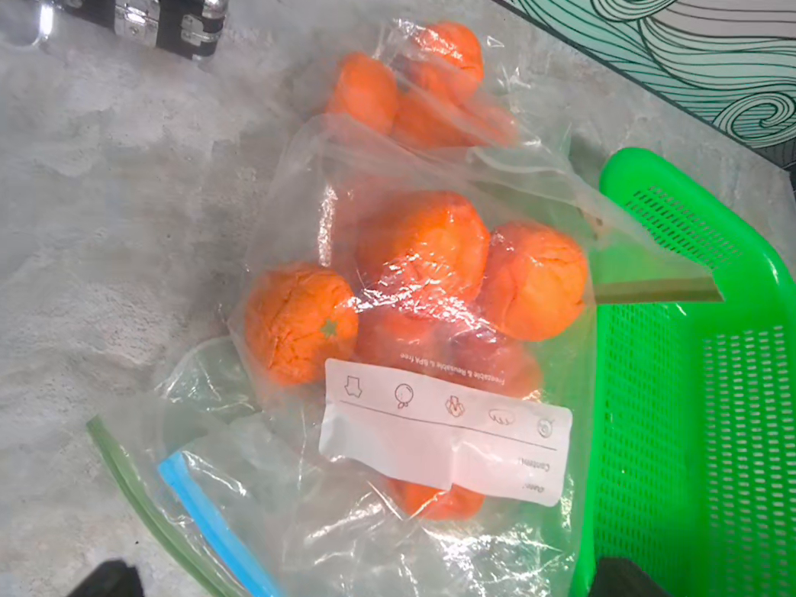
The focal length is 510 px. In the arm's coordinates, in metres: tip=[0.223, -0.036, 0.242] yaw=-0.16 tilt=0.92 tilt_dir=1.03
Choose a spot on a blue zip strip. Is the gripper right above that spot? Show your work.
Blue zip strip: pixel (233, 553)
Going straight down, the gripper lands at: (197, 526)
Error right in the image ≈ 0.018 m
Error up in the image ≈ -0.011 m
Image right, in the arm's axes = (cos(yaw), sin(yaw)) = (cos(-0.16), sin(-0.16)) = (0.987, -0.159)
Image up, in the arm's axes = (-sin(yaw), cos(yaw)) = (0.159, 0.987)
Move = error right × image right + error up × image up = 0.018 × (0.987, -0.159) + (-0.011) × (0.159, 0.987) = (0.016, -0.014) m
Goal = tip + move = (0.223, -0.036) + (0.016, -0.014) = (0.239, -0.050) m
Distance to move = √(0.016² + (-0.014)²) = 0.021 m
Lined up (within 0.02 m)? 0.021 ≥ 0.02, so no
